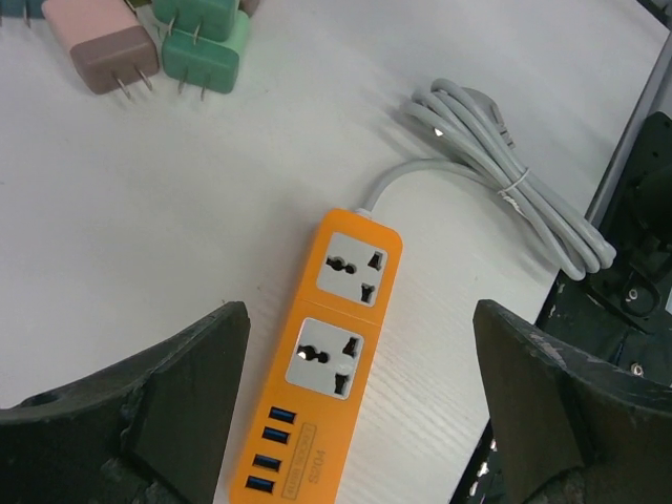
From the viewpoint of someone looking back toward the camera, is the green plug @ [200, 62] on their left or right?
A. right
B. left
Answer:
A
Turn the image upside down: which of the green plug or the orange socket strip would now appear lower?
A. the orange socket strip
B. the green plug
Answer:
B
